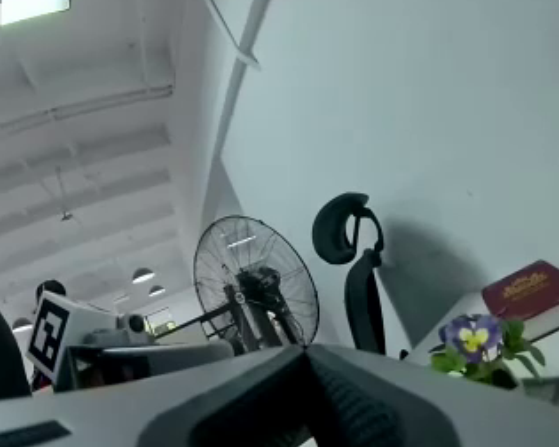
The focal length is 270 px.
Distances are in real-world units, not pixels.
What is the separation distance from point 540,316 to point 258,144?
137.4 cm

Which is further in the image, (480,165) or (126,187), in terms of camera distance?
(126,187)

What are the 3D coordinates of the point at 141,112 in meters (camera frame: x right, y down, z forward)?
(-1.703, -1.305, 2.943)

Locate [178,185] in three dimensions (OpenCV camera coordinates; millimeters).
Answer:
(-1562, -568, 4015)

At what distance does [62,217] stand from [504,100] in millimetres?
4070

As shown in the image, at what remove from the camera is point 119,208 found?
4.255 meters

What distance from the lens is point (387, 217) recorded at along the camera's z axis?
2.628ft

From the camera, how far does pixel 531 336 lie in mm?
296

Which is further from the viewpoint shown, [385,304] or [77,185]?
[77,185]

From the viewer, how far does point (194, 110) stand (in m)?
2.106

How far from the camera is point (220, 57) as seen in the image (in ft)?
4.453

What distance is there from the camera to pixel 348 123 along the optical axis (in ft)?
2.659

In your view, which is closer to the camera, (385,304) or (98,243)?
(385,304)

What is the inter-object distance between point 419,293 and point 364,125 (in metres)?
0.565

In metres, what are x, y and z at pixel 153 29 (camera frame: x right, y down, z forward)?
(-1.153, -1.665, 1.926)

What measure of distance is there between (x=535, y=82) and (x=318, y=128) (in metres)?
0.709

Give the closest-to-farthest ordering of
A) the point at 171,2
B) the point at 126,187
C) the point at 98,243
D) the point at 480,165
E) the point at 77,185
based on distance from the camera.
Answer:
the point at 480,165
the point at 171,2
the point at 77,185
the point at 126,187
the point at 98,243

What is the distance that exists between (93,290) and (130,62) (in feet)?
16.918

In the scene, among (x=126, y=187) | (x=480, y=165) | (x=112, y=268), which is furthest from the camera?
(x=112, y=268)

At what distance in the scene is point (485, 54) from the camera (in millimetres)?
394

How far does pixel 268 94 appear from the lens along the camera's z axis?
116.6 centimetres

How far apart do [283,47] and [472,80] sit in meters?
0.783

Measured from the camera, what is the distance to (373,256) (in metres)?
0.622
